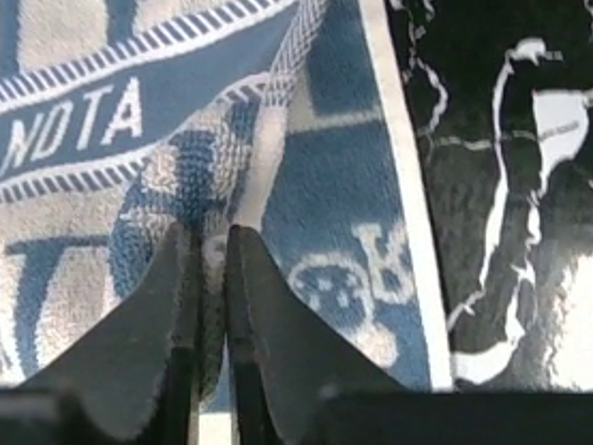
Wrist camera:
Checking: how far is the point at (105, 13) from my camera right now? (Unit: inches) About 8.4 in.
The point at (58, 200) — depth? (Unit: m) About 0.208 m.
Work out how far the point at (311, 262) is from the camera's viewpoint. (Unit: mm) About 246 mm.
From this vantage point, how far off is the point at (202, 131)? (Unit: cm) About 15.9 cm.
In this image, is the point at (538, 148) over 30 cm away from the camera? No.
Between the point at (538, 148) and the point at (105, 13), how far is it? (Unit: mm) About 117 mm.
